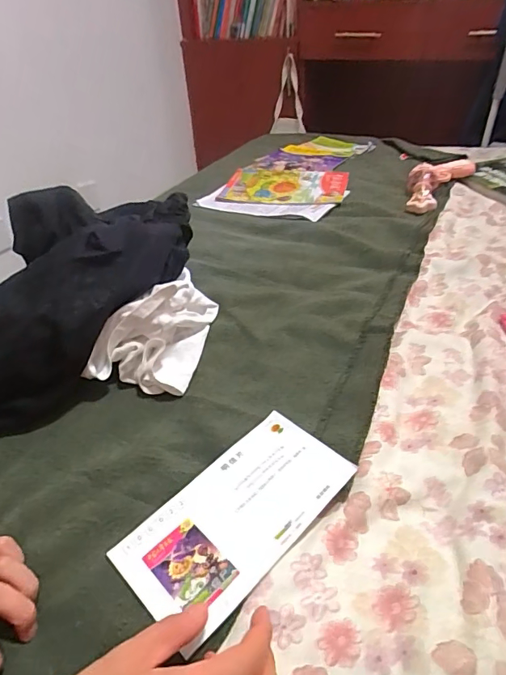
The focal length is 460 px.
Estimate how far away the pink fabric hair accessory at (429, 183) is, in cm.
100.0
